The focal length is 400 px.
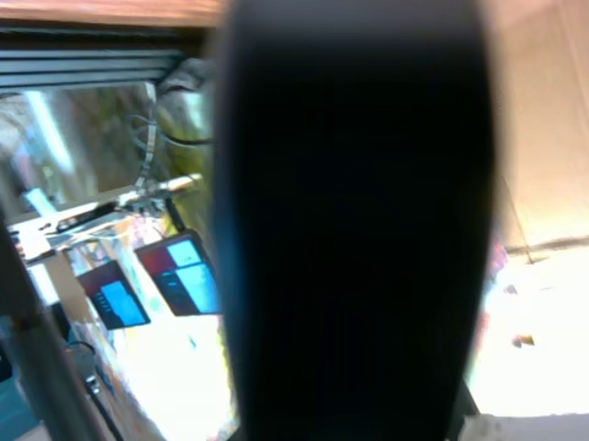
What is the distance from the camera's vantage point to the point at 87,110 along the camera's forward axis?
59.61 inches

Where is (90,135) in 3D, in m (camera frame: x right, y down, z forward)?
(-0.722, -0.304, 1.490)

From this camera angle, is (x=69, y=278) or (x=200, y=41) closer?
(x=200, y=41)

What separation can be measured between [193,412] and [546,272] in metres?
2.23

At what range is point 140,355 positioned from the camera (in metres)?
2.68

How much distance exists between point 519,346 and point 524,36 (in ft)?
2.22

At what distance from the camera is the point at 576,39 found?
633 mm

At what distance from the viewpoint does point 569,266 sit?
752 mm

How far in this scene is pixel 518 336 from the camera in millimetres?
883

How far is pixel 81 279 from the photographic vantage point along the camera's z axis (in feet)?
7.89

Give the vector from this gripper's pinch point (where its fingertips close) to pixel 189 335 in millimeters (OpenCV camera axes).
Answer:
(-540, 553, 2004)

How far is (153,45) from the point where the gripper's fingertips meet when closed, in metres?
0.29

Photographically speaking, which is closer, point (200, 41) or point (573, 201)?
point (200, 41)

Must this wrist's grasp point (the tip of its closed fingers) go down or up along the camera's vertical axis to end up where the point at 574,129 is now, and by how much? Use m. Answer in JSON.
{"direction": "up", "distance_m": 0.201}

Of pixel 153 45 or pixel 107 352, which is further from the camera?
pixel 107 352

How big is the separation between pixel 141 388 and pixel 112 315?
811 mm

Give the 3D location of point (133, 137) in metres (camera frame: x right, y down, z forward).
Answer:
(-0.543, -0.281, 1.410)

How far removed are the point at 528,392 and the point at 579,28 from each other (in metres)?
0.81

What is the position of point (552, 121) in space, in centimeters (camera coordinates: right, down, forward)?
(48.1, -18.5, 69.5)

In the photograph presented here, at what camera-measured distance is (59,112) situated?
4.808 feet

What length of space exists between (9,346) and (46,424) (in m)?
0.05

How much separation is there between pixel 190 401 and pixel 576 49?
2.45 m

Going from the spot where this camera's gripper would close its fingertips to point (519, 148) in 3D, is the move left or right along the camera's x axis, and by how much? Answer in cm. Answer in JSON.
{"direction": "right", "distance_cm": 44.0}

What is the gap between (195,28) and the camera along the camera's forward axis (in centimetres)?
31.0

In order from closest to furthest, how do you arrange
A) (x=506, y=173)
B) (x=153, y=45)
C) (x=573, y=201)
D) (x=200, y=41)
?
(x=153, y=45), (x=200, y=41), (x=573, y=201), (x=506, y=173)

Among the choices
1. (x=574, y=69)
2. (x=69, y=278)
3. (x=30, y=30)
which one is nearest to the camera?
(x=30, y=30)

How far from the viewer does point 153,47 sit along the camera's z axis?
0.999 feet
